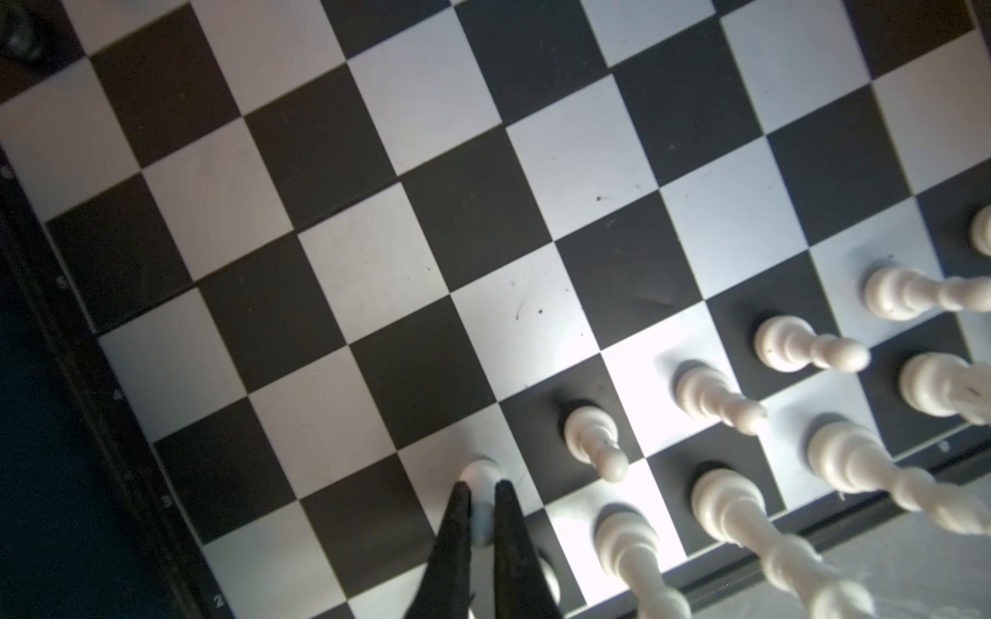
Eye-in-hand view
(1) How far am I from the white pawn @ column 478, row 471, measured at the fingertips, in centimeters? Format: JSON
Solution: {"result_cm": 0.9}
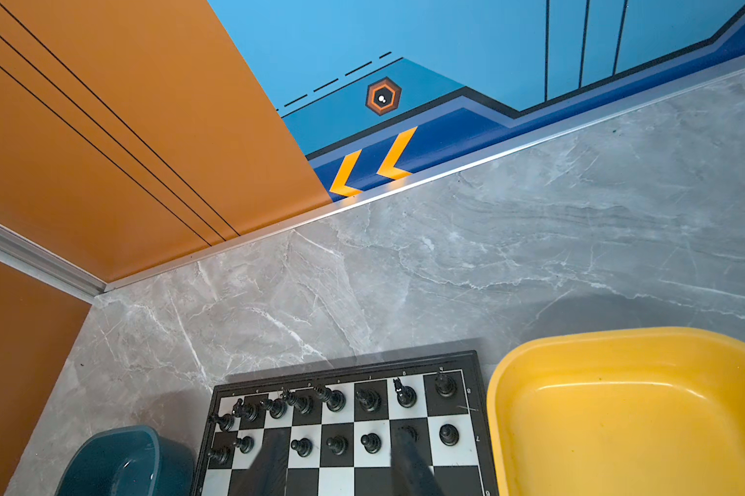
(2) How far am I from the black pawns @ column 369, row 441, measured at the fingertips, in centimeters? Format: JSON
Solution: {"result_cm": 21.6}
